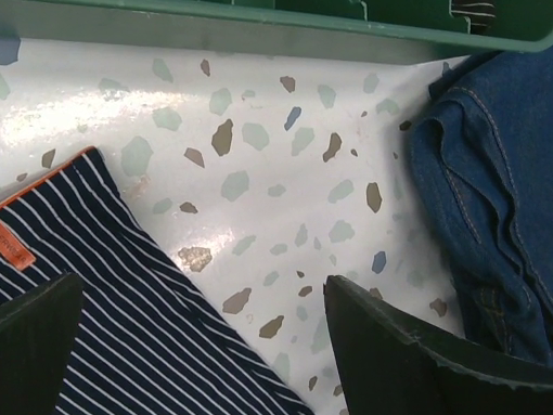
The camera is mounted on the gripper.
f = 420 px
Along the approach direction, how far must the gripper still advance to reach the striped cloth @ (167, 391), in metres? Answer: 0.005 m
Are my finger tips less than 0.4 m off from the green tray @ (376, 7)? True or false? Answer: True
The gripper must shift which way to line up with the striped cloth @ (167, 391), left or right? Answer: Left
